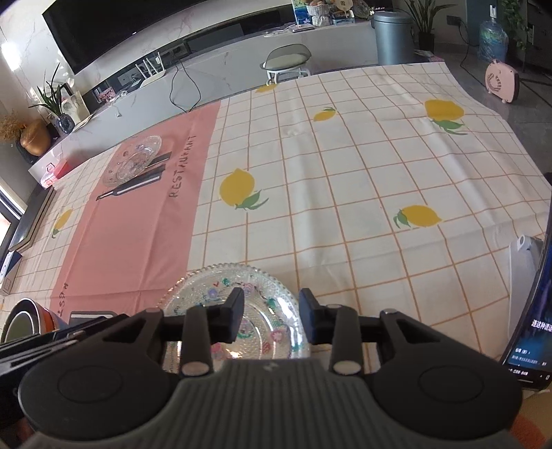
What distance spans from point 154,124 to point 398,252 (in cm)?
187.0

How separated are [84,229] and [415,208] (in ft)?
1.701

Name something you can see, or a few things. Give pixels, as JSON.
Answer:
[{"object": "stand", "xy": [518, 282]}]

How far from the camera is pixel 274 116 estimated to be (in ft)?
1.356

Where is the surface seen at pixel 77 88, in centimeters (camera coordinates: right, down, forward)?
(-160.4, -118.2, 141.7)

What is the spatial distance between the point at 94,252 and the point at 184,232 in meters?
0.178

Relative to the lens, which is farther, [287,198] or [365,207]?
[287,198]

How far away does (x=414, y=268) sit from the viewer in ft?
0.676

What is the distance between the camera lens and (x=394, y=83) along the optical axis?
40.3 cm

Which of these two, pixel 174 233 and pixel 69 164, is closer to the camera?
pixel 174 233

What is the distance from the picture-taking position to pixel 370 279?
21.3 cm

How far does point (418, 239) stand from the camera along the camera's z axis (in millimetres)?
221

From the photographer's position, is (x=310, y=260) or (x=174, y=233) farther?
(x=174, y=233)

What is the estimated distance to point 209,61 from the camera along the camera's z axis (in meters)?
1.322

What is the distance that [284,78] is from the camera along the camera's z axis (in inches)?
47.96

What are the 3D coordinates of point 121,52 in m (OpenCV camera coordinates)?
(-1.098, -1.311, 1.308)

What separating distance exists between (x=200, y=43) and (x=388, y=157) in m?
1.779

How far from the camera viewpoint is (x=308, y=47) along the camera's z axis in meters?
1.290
